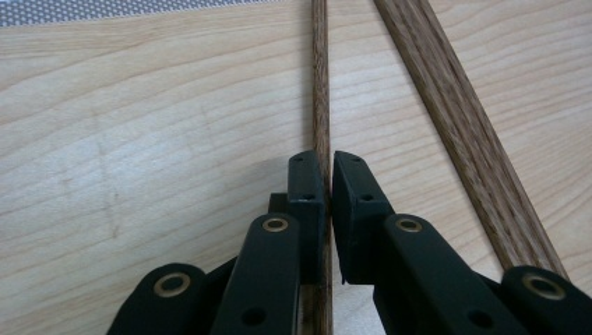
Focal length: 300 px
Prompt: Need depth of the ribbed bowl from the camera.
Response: ribbed bowl not visible

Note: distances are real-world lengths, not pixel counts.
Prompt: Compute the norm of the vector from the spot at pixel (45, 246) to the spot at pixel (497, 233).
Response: 16.5 centimeters

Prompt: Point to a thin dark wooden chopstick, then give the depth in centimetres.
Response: (320, 77), 12.7 centimeters

